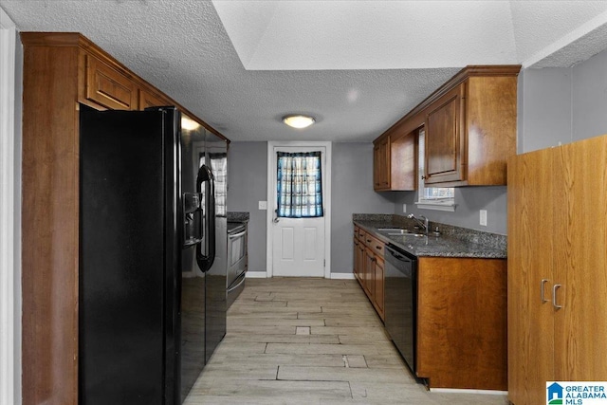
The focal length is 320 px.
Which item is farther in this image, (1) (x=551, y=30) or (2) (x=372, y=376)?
(2) (x=372, y=376)

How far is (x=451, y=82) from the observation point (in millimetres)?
2332

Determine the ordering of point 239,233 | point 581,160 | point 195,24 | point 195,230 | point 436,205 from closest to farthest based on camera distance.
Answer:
point 581,160 → point 195,24 → point 195,230 → point 436,205 → point 239,233

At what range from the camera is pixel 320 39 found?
208 centimetres

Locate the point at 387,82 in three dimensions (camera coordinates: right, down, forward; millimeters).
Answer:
(632, -907, 2418)

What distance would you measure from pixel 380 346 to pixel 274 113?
8.09 ft

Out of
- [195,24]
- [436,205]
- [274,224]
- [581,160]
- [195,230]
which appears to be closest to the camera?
[581,160]

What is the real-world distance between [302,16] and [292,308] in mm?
2914

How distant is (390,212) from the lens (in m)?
5.04

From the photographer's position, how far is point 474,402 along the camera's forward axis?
200 cm

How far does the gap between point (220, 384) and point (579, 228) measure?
221cm

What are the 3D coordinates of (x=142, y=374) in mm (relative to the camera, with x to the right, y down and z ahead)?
(-843, 900, 1683)

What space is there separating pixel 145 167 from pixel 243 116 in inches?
79.7

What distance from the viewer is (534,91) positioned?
2.08 metres

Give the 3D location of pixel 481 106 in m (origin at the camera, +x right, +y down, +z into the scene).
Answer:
(1.20, -0.65, 2.17)

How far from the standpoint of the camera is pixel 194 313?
2004 millimetres

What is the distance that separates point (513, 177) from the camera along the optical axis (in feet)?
5.95

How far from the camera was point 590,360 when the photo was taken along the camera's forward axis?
1.29 meters

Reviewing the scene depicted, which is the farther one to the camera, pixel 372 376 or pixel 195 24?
pixel 372 376

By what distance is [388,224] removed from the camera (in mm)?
4934

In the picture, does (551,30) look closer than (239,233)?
Yes

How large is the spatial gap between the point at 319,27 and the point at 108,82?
135 cm

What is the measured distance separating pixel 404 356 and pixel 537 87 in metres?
2.04
